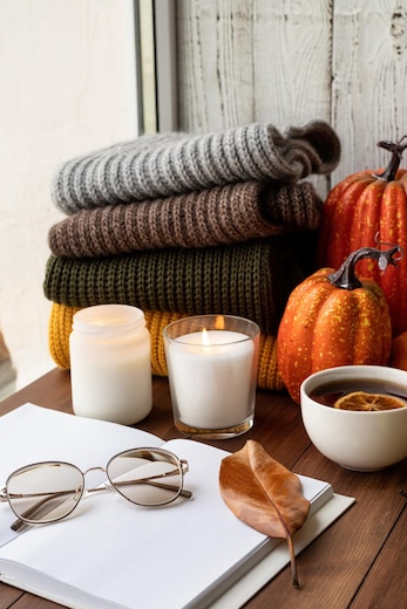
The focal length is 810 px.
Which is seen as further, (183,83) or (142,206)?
(183,83)

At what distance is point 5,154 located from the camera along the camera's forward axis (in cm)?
110

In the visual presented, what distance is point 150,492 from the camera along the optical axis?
0.71m

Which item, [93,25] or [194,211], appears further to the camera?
[93,25]

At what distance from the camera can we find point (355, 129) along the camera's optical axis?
116 centimetres

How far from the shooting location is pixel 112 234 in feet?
3.20

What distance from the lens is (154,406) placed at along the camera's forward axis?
950 mm

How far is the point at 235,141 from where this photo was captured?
90 centimetres

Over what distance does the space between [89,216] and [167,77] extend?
357 mm

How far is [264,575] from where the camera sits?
61cm

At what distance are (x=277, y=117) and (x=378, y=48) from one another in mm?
180

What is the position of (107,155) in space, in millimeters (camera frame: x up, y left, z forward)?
(186, 120, 1011)

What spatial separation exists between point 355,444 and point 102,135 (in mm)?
717

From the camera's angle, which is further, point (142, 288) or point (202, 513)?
point (142, 288)

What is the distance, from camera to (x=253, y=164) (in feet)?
2.94

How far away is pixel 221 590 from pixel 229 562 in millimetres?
24

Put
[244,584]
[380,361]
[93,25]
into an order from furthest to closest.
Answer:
[93,25] → [380,361] → [244,584]

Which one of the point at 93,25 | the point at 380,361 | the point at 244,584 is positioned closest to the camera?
the point at 244,584

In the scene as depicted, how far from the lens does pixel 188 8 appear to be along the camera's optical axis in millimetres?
1219

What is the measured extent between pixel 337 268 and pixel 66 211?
1.15 feet

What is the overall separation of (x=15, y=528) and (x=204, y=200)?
42 cm

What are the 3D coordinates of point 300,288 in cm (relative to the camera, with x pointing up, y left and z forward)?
(2, -11, 89)

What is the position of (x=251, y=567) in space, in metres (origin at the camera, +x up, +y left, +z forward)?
(-0.20, -0.04, 0.63)
